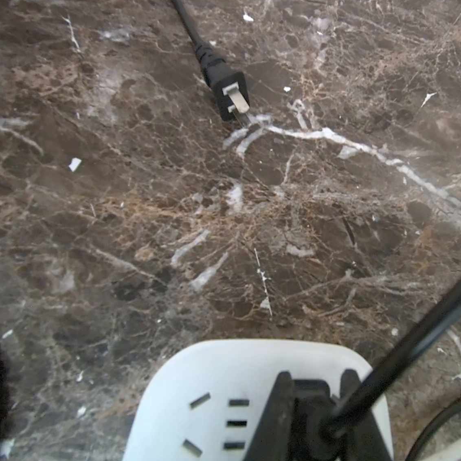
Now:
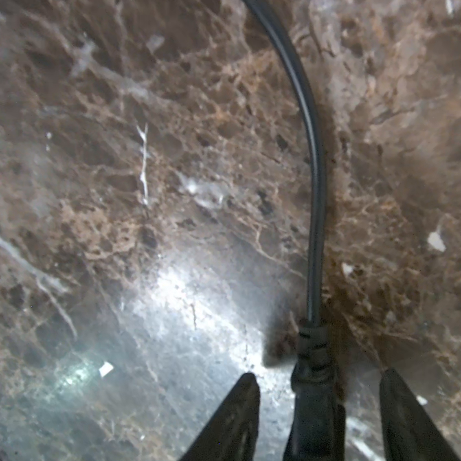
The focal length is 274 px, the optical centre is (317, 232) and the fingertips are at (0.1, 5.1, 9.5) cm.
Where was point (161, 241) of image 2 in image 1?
[96, 67]
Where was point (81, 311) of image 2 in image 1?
[44, 132]
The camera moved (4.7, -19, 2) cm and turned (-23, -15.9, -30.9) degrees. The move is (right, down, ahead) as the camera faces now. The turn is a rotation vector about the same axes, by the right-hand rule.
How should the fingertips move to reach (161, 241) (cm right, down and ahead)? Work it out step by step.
Match in image 1: (96, 67)
Lens distortion: small
With the camera's turn undone = (96, 67) rotated by (23, 15.9, 30.9) degrees = (301, -213)
Shift in y = -213 − 241 = -454 px
Pixels from centre = -213 − 232 = -445 px
Depth = (focal length × move down − pixels from centre × move ahead) ÷ shift = (274 × (-19) − (-445) × 2) ÷ (-454) = (-5206 − (-890)) ÷ (-454) = -4316 ÷ (-454) = 9.5 cm
Right of the camera = (x − centre x) × depth ÷ focal length = (161 − 317) × 9.5 ÷ 274 = -5.4 cm
Down from the camera = (y − centre y) × depth ÷ focal length = (241 − 232) × 9.5 ÷ 274 = 0.3 cm
Offset = (right, down, depth) − fingertips = (-5.4, 0.3, 9.5) − (0.1, 5.1, 9.5) = (-5.5, -4.8, 0.0) cm
Between the fingers? no
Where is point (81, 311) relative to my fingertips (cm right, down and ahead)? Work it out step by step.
Match in image 1: (44, 132)
Lens distortion: small
With the camera's turn undone = (44, 132) rotated by (23, 15.9, 30.9) degrees = (222, -120)
Shift in y = -120 − 311 = -431 px
Pixels from centre = -120 − 232 = -352 px
Depth = (focal length × move down − pixels from centre × move ahead) ÷ shift = (274 × (-19) − (-352) × 2) ÷ (-431) = (-5206 − (-704)) ÷ (-431) = -4502 ÷ (-431) = 10.4 cm
Right of the camera = (x − centre x) × depth ÷ focal length = (81 − 317) × 10.4 ÷ 274 = -9.0 cm
Down from the camera = (y − centre y) × depth ÷ focal length = (311 − 232) × 10.4 ÷ 274 = 3.0 cm
Offset = (right, down, depth) − fingertips = (-9.0, 3.0, 10.4) − (0.1, 5.1, 9.5) = (-9.1, -2.1, 0.9) cm
Between the fingers? no
